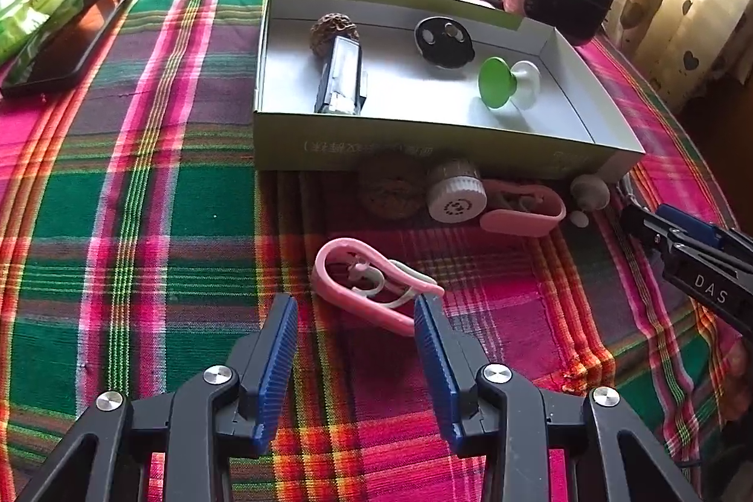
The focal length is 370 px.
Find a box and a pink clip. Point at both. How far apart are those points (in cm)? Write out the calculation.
Box: pixel (421, 109), depth: about 21.1 cm
Pink clip: pixel (363, 262), depth: about 13.7 cm
Offset in the image plane: about 8.6 cm
Depth offset = 21.1 - 13.7 = 7.4 cm
Straight-line distance = sqrt(offset in the image plane^2 + depth offset^2) = sqrt(8.6^2 + 7.4^2) = 11.3 cm
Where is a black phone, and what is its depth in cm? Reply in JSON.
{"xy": [52, 63], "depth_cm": 17.6}
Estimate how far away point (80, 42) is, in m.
0.191
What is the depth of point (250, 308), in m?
0.133
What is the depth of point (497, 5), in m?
0.346
